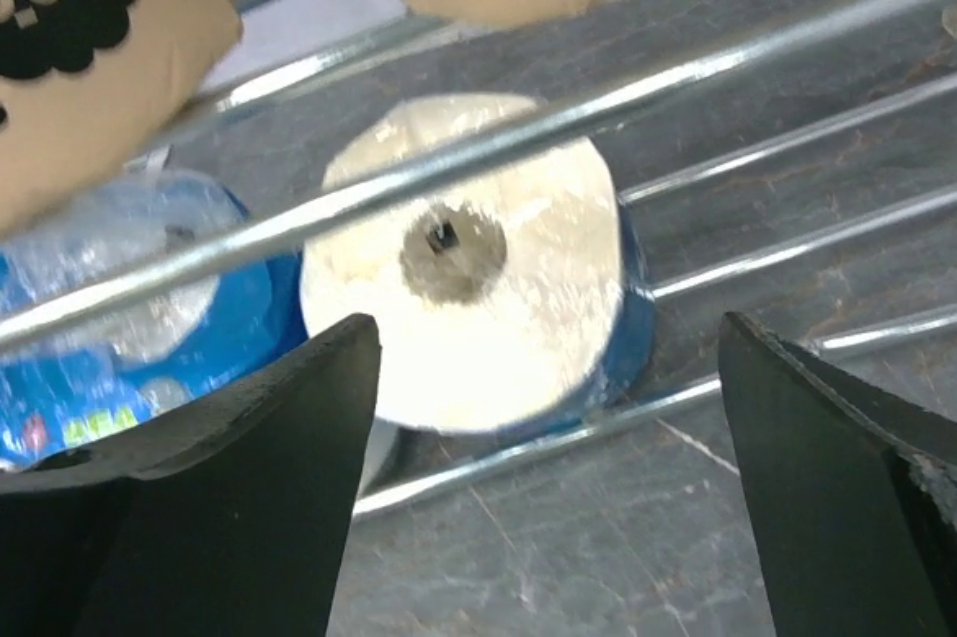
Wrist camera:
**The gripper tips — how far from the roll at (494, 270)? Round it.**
0.07 m

